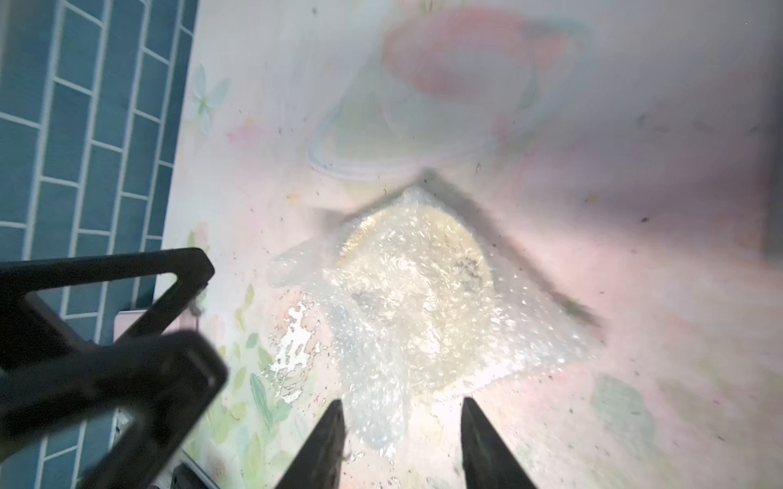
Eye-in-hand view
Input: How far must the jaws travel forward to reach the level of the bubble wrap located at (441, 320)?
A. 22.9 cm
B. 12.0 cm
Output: B.
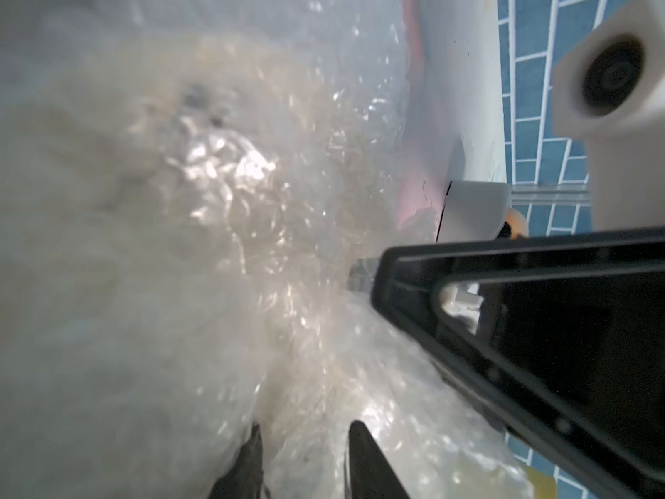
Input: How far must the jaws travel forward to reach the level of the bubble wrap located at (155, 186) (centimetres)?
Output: 0.5 cm
